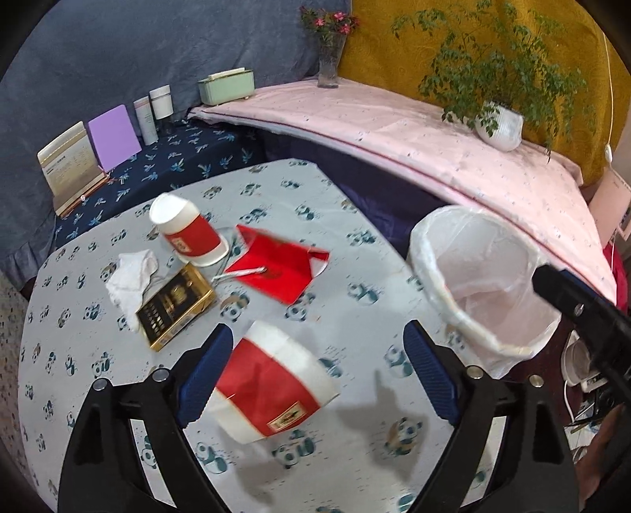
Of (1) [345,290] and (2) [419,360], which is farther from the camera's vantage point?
(1) [345,290]

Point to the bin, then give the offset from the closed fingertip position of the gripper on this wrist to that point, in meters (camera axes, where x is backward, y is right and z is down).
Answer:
[442, 304], offset (-0.097, 0.133, 0.016)

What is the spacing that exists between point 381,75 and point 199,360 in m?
1.24

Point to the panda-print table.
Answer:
(355,245)

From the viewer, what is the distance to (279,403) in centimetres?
14.3

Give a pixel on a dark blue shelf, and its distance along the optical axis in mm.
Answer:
(189, 158), 566 mm

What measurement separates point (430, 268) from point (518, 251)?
0.22 meters

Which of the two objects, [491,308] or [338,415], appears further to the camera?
[491,308]

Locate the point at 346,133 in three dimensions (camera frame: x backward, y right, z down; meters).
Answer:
(-0.448, 0.061, -0.249)

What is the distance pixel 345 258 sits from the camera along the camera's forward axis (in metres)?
0.28

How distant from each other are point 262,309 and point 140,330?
148 millimetres

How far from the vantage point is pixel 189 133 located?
709 millimetres

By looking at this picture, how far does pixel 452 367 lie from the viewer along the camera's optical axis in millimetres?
71

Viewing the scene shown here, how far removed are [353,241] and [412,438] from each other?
0.760ft

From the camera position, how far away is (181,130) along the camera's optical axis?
0.76 m

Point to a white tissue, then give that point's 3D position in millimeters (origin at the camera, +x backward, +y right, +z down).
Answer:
(134, 276), at (-238, -225, 25)

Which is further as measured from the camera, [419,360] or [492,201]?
[492,201]

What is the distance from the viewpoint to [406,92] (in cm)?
85.7

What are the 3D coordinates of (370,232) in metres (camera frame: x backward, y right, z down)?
(-0.315, 0.071, -0.031)

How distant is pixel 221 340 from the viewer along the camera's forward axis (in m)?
0.10

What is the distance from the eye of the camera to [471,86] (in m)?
0.43

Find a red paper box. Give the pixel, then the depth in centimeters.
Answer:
(276, 264), 27.3 centimeters
